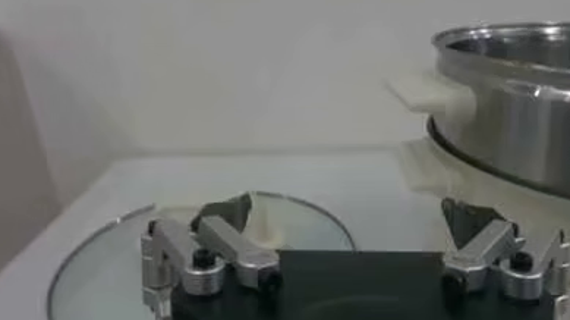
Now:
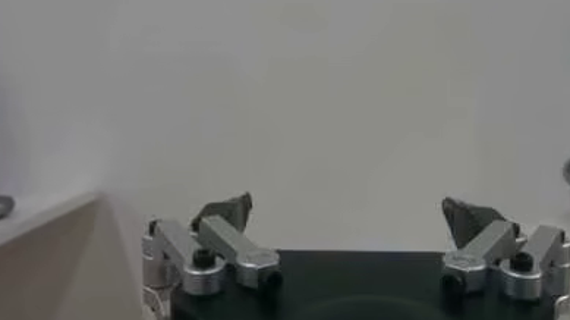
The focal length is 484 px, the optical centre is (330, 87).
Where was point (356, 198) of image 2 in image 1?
[263, 66]
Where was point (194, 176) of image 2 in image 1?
[101, 25]
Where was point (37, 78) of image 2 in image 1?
out of view
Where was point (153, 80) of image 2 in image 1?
out of view
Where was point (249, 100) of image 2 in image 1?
out of view
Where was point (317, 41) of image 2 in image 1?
out of view
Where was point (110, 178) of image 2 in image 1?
[10, 16]
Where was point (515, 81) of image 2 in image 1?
out of view
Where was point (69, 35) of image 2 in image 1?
out of view
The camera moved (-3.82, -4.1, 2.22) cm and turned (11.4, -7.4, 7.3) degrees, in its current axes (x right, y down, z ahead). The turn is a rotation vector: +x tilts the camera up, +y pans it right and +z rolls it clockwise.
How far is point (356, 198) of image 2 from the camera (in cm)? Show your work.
Same point in image 1: (263, 66)
Lens distortion: small
With the camera's turn undone = (263, 66) rotated by (-11.4, 7.4, -7.3) degrees = (330, 167)
Disparity in y = 167 - 198 = -31 px
Pixels from centre = 167 - 87 = 80 px
Depth = (focal length * move down - pixels from centre * move ahead) / disparity = (484 * (-4.1) - 80 * 2.22) / (-31) = (-1984.4 - 177.6) / (-31) = -2162 / (-31) = 69.7 cm
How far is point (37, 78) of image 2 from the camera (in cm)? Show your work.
Same point in image 1: out of view, so can't triangulate
Depth ~ 71.6 cm
